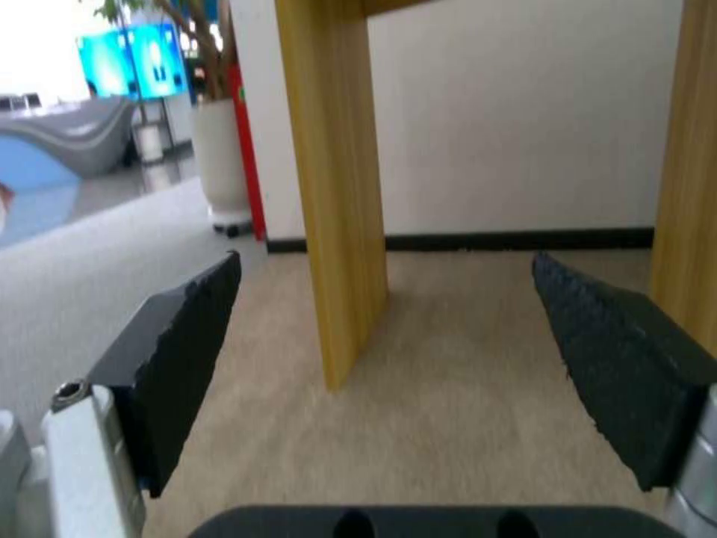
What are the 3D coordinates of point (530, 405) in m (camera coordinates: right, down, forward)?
(0.317, 0.193, 0.664)

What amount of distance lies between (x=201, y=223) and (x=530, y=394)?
2.04 meters

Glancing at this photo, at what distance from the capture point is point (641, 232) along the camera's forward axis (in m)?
1.09

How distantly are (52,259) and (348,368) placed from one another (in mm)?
2044

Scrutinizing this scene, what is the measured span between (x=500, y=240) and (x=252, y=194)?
1.11 m

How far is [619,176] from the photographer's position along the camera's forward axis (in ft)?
3.54

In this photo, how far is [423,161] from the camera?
125.9 cm

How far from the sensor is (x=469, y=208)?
4.094 feet

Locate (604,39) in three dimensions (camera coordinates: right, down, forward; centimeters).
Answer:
(68.9, -47.2, 100.9)

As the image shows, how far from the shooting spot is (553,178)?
1140 millimetres

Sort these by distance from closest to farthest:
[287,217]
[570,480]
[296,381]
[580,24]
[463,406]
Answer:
[570,480] < [463,406] < [296,381] < [580,24] < [287,217]

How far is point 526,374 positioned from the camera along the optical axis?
731 mm

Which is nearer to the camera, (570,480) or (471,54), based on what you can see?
(570,480)

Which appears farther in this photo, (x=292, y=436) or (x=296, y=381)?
(x=296, y=381)

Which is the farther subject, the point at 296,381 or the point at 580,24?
the point at 580,24

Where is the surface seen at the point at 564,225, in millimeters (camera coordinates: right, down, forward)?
(661, -96, 1160)

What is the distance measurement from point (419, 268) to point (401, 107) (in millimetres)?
415

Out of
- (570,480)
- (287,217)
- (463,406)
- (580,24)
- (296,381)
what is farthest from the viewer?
(287,217)

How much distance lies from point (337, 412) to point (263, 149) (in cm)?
98.9

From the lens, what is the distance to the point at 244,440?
69.5cm

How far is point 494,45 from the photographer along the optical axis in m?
1.10

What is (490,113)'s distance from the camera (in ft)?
3.79

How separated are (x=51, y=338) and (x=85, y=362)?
289 millimetres
